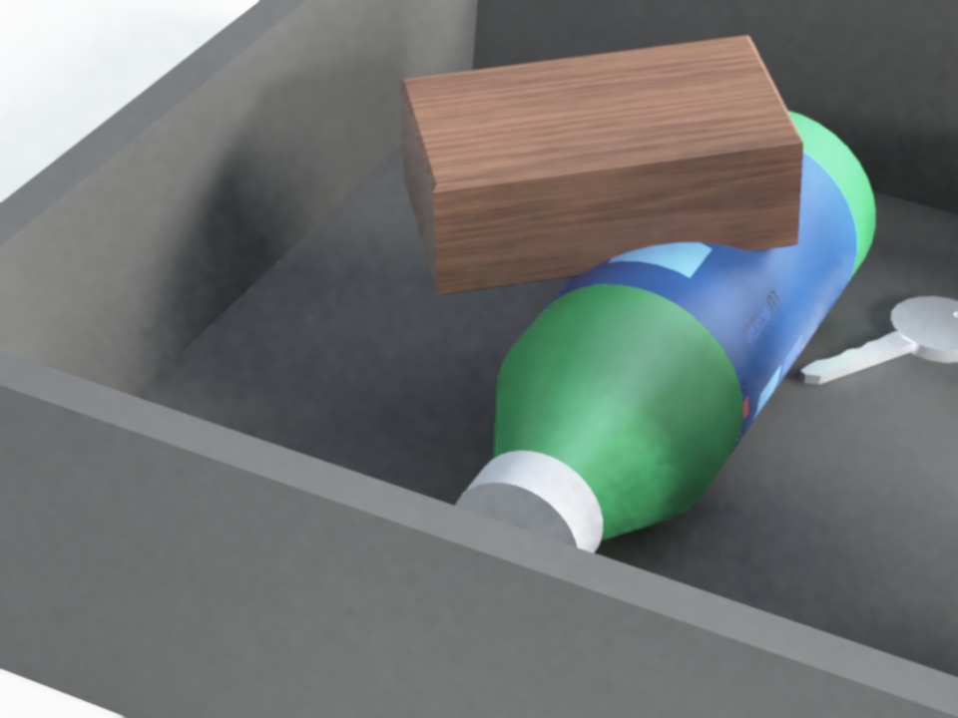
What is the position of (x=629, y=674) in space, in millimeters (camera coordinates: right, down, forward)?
(28, 58, 483)

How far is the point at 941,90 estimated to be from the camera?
2.373 ft

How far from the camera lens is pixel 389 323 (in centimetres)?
67.5

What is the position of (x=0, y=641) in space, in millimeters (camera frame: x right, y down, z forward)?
(-101, 60, 556)

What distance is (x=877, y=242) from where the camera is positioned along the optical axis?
725mm

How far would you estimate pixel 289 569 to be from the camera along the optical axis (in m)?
0.508

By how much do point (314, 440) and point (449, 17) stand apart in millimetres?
176

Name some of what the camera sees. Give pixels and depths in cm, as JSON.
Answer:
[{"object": "block", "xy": [598, 161], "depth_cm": 59.5}]

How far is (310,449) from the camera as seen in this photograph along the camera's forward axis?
62.8 centimetres

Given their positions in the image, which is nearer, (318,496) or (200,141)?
(318,496)

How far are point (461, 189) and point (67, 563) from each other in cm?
12.6

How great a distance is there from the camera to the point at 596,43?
764 millimetres

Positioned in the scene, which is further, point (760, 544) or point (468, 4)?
point (468, 4)

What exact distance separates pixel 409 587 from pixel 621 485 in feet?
0.283

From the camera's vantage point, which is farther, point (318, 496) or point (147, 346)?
point (147, 346)

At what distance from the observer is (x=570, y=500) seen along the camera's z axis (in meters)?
0.554

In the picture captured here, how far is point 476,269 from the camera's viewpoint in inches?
23.84

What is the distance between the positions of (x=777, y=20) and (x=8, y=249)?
262 mm
